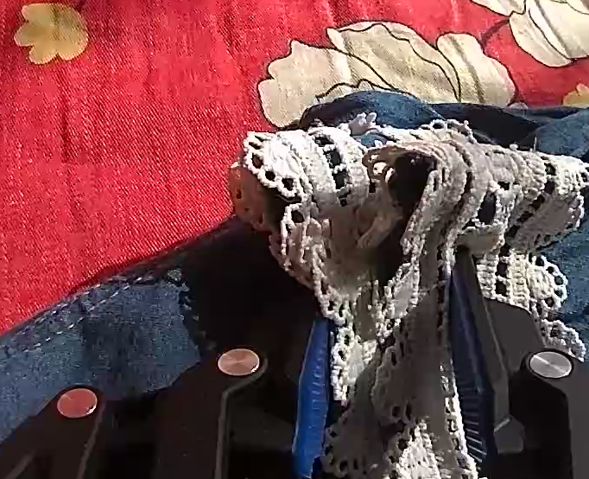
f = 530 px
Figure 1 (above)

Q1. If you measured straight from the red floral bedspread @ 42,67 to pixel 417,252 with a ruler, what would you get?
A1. 0.111 m

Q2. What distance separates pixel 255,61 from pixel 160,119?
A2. 0.034 m

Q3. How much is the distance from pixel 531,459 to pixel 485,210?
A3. 0.057 m

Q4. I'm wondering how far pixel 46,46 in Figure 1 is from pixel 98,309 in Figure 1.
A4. 0.078 m

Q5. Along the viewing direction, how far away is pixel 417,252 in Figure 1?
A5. 0.109 m

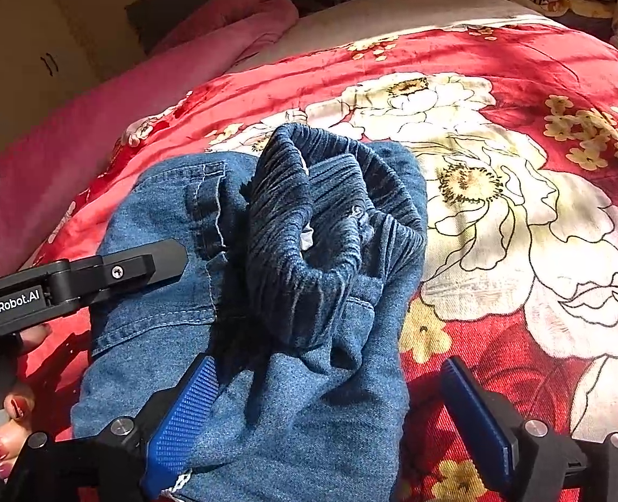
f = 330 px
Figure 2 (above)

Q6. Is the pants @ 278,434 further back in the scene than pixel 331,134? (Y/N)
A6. N

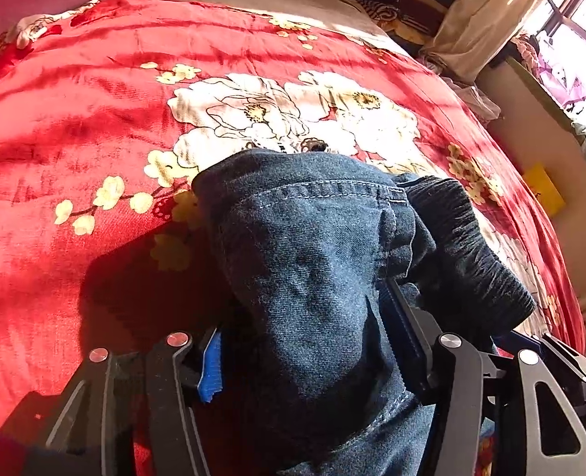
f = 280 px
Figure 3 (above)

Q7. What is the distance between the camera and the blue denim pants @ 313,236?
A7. 0.093 m

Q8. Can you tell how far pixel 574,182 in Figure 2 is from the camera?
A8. 0.150 m

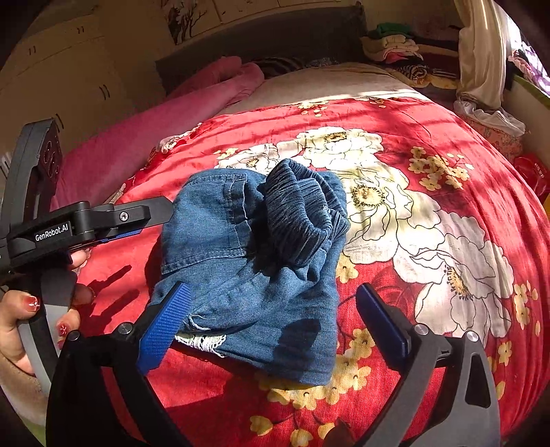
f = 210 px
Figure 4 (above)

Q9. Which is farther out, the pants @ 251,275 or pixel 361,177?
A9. pixel 361,177

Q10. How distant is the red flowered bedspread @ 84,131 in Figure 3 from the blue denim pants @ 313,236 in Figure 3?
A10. 0.184 m

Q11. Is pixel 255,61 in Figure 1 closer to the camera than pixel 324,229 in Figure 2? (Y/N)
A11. N

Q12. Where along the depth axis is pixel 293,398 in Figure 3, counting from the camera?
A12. 0.082 m

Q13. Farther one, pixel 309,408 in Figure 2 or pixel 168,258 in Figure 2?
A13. pixel 168,258 in Figure 2

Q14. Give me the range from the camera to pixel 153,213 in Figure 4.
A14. 0.123 m

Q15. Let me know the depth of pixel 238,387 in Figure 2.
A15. 0.110 m

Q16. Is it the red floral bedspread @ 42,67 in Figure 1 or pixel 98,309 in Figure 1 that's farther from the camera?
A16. the red floral bedspread @ 42,67 in Figure 1

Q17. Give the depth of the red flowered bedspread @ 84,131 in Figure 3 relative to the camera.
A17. 0.152 m

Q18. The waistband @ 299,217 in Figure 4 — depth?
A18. 0.132 m

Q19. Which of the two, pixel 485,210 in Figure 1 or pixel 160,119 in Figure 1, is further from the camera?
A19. pixel 160,119 in Figure 1

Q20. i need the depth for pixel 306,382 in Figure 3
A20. 0.081 m

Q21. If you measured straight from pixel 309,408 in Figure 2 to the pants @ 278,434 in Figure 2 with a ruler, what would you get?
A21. 0.015 m

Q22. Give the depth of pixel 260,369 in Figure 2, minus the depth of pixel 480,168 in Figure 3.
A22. -0.209 m

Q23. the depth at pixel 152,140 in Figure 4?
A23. 0.573 m

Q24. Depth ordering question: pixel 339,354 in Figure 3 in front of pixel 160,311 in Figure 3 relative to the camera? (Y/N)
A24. Y

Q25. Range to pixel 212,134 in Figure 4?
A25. 0.500 m

